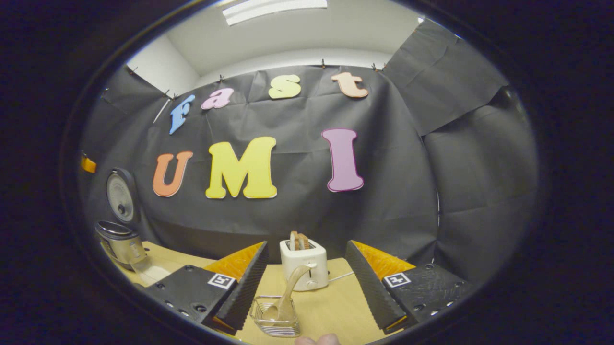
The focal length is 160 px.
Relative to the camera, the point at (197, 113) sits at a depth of 777 millimetres.
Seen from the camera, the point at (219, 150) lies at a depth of 685 millimetres.
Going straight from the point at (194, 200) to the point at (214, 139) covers 379 millimetres.
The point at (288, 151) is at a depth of 659 millimetres.
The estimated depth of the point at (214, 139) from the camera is 713 millimetres.
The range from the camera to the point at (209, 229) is 585 millimetres.
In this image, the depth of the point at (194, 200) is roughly 622 millimetres.
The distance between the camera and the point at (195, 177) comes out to 658 millimetres.
